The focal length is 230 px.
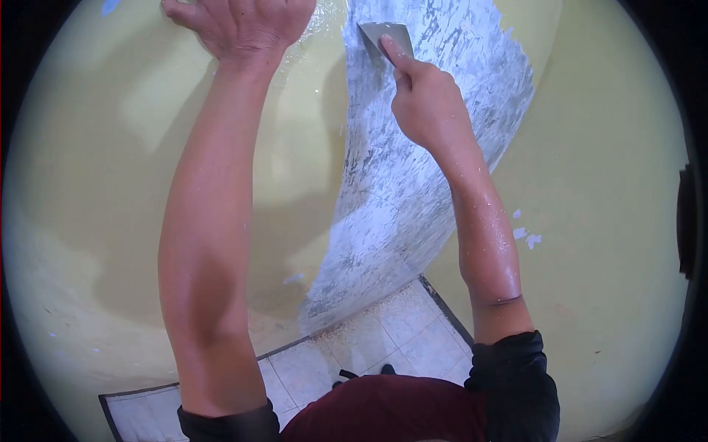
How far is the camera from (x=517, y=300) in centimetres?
23.4

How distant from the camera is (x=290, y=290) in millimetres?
631

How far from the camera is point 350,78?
25.3 centimetres

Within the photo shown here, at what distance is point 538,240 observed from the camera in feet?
2.45

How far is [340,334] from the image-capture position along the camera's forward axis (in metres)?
1.33

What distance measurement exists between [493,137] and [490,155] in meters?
0.10

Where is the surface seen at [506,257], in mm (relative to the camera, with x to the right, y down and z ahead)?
(193, 44, 227)

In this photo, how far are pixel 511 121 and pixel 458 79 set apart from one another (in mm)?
451

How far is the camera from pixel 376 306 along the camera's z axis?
1504mm

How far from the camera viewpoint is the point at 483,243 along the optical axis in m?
0.22

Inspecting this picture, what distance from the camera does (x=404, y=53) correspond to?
19.4cm

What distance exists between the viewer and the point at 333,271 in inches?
27.43

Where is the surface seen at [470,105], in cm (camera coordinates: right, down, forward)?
(28.1, -27.1, 42.2)

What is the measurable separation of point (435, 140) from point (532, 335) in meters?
0.27

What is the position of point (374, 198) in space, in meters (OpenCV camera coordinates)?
(0.057, -0.051, 0.503)

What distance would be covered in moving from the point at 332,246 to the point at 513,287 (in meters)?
0.42

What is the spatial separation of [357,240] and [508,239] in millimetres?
433
